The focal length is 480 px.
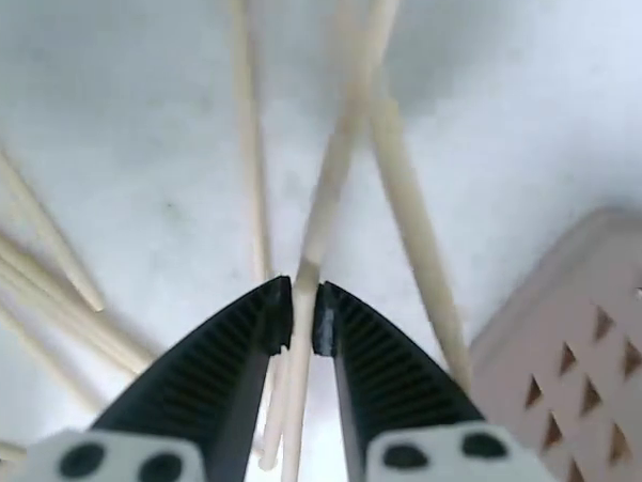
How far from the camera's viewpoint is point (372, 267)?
0.561 feet

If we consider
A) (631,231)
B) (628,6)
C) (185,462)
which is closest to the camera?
(185,462)

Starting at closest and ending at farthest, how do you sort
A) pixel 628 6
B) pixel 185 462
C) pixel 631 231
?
1. pixel 185 462
2. pixel 628 6
3. pixel 631 231

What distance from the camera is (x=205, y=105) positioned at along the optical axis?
14.3 cm

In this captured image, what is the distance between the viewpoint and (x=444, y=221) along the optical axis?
0.530ft

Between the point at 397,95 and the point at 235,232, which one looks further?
the point at 235,232

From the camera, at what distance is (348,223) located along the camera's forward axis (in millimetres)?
163

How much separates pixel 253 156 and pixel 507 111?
0.08 metres

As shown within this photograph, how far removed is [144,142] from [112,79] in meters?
0.02

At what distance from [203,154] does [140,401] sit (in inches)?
3.28

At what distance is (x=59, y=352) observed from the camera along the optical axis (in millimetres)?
193

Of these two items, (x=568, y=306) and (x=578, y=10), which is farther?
(x=568, y=306)

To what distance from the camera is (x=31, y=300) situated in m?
0.18

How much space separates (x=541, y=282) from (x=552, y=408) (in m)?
0.05

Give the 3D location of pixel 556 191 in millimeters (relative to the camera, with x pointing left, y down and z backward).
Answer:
(-76, -16, -155)

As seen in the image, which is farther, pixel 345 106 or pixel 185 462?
pixel 345 106

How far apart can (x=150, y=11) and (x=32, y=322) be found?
0.410 feet

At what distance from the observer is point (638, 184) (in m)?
0.15

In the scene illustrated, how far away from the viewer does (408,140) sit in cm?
14.8

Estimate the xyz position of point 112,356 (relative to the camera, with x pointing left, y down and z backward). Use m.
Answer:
(0.083, 0.046, -0.193)

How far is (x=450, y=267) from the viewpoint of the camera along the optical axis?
0.559ft

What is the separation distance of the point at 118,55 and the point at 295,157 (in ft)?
0.19

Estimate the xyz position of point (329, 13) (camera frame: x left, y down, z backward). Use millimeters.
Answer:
(-2, -61, -130)
